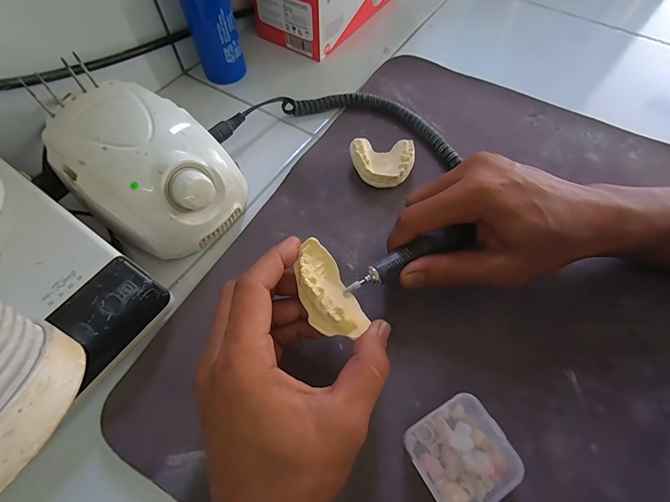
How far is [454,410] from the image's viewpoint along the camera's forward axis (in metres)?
0.230

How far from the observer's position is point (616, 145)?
0.354 metres

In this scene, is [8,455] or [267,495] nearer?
[8,455]

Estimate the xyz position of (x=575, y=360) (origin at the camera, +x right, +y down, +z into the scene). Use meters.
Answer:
(0.179, 0.082, 0.250)

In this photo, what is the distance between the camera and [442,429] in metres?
0.222

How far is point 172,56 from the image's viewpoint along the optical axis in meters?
0.390

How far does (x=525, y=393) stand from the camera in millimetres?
239

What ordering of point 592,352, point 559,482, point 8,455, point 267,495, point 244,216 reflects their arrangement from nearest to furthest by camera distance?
point 8,455, point 267,495, point 559,482, point 592,352, point 244,216

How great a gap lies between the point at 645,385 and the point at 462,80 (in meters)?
0.345

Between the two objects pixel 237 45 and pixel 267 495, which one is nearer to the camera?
pixel 267 495

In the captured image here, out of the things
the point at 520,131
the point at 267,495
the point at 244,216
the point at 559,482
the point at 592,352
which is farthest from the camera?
the point at 520,131

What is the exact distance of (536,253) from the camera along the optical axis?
0.216 metres

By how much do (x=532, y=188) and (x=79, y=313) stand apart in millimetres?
292

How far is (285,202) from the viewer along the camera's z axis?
0.317 metres

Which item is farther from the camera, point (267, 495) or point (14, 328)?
point (267, 495)

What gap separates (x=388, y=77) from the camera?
16.03 inches

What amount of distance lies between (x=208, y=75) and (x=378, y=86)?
0.202 meters

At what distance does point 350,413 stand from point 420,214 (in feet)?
0.438

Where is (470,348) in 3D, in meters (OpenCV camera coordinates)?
(0.102, 0.074, 0.253)

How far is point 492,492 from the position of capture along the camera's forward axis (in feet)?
0.642

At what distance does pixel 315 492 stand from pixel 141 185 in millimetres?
222

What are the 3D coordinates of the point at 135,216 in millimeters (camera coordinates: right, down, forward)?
(-148, -26, 249)

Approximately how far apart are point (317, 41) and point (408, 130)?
6.41 inches
